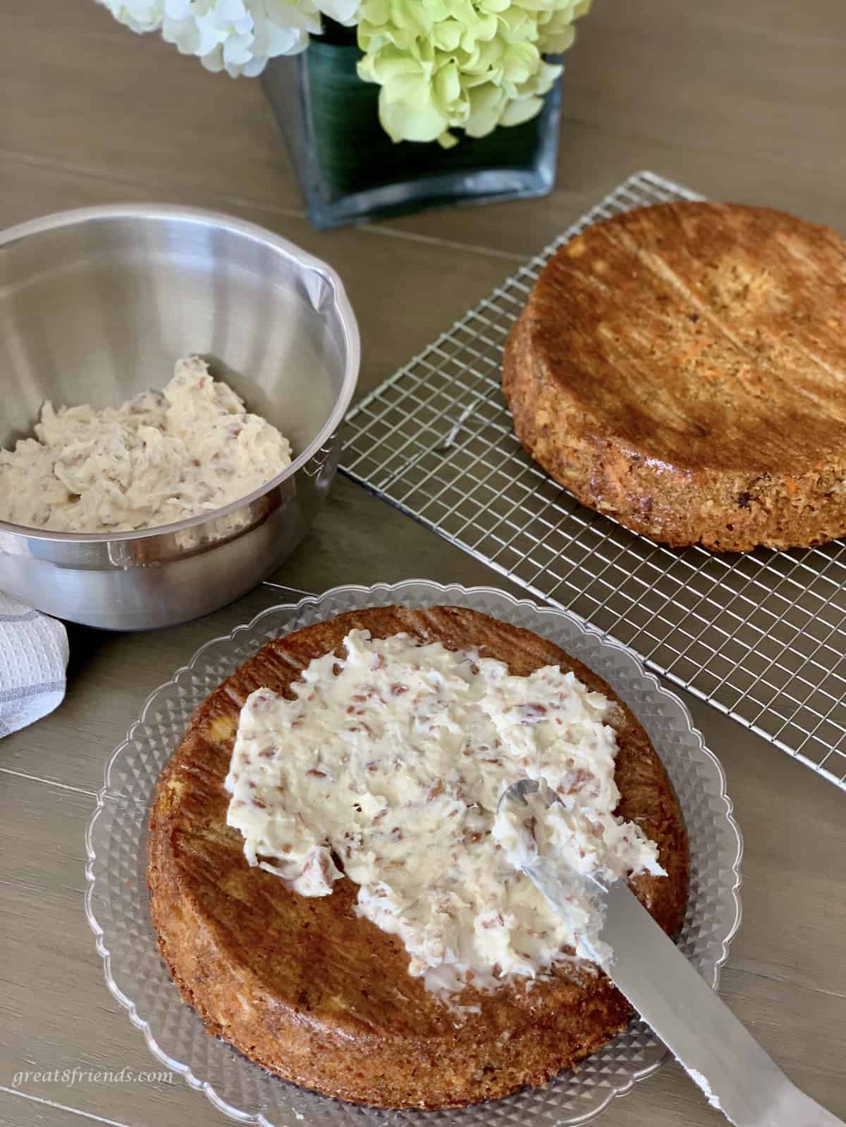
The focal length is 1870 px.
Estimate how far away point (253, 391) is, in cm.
93.3
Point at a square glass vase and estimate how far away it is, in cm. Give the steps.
Location: (383, 163)
Edge pixels: (274, 114), (552, 184)
Span in the image = √((552 - 274)² + (184 - 114)²) = 287 px
Physical span ≈ 16.5 cm
Distance from the camera = focal length × physical span / span in the image = 1870 × 16.5 / 287 = 107.5 cm
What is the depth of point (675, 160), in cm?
115.6
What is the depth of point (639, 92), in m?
1.208
